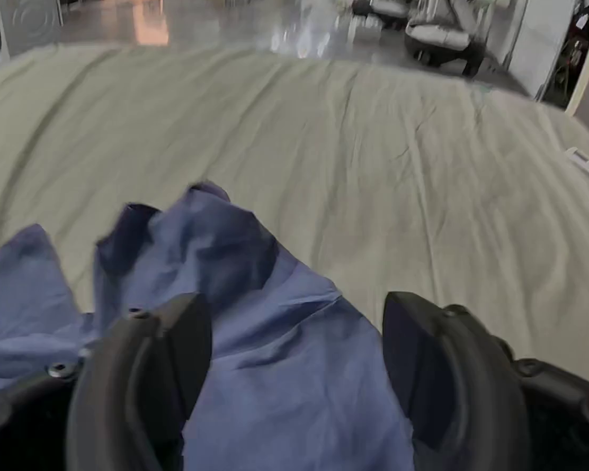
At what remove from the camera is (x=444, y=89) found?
0.48m

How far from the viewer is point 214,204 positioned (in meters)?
0.22

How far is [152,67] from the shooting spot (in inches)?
19.02

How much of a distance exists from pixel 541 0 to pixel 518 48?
0.59 metres

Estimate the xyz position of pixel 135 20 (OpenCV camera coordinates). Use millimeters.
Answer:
(-1827, -2287, 2432)

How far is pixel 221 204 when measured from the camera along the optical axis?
0.22 meters

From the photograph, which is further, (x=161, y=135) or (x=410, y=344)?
(x=161, y=135)

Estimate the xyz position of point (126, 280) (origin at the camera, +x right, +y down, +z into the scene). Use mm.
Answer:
(-136, 43, 223)

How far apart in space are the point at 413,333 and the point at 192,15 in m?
3.54

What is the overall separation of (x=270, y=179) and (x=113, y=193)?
0.567ft

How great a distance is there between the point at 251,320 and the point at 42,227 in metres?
0.24

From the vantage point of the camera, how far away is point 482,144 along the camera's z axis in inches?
14.74

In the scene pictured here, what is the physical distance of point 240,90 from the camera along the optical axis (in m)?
0.43

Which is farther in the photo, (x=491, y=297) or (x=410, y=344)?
(x=491, y=297)

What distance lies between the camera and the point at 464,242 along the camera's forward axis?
272 millimetres

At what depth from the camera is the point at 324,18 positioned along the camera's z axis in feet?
8.02

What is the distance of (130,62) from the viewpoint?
0.50m

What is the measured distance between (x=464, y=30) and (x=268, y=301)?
2.53 metres

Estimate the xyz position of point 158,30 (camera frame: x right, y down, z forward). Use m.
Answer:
(-1.304, -1.835, 2.146)

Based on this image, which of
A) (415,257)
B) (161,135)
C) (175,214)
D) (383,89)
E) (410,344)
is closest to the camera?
(410,344)

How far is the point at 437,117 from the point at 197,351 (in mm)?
461

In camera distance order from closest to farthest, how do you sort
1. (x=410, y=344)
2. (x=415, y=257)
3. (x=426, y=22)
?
(x=410, y=344), (x=415, y=257), (x=426, y=22)

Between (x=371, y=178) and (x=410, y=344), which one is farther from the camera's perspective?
(x=371, y=178)
